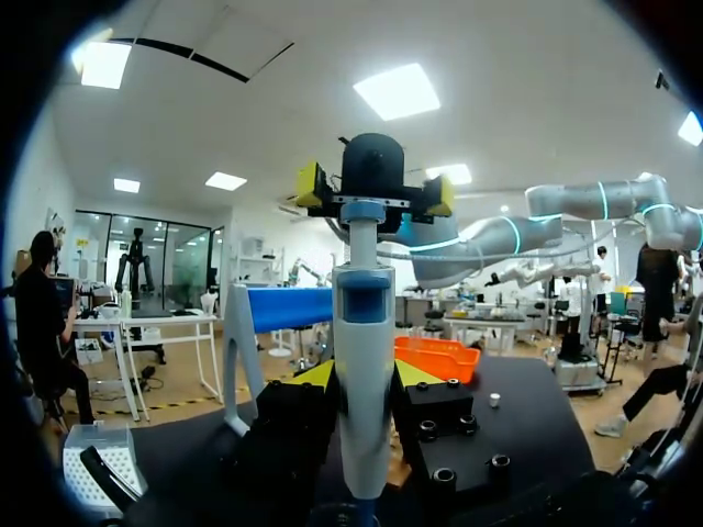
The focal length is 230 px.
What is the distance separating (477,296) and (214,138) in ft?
11.646

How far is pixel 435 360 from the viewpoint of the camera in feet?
1.971

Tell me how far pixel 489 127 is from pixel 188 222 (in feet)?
20.248

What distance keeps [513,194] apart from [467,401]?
4.255m

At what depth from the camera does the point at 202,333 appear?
3495 millimetres

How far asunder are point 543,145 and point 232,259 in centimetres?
564.6

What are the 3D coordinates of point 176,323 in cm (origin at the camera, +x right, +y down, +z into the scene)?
(-128.5, 33.3, 120.7)

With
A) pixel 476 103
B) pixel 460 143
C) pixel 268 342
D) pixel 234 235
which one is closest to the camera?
pixel 476 103

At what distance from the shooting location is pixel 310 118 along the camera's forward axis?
6.306 ft

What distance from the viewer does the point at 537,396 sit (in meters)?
0.403

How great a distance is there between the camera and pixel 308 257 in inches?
241.57

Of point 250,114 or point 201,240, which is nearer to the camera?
point 250,114

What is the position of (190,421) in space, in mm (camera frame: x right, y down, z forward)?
(-333, 283, 291)

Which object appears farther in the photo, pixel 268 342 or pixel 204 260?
pixel 204 260

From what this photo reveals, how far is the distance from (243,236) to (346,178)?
508.6 centimetres

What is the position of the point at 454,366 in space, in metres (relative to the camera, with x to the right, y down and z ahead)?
(0.251, 0.250, 0.571)

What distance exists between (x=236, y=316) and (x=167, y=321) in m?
1.480

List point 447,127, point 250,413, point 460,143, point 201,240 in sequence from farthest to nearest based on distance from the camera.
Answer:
point 201,240 > point 460,143 > point 447,127 > point 250,413

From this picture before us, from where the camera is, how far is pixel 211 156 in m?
2.358

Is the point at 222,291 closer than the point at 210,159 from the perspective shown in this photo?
No

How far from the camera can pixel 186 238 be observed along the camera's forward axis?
4465mm

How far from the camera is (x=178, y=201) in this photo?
3666mm

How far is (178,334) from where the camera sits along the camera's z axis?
3089 mm
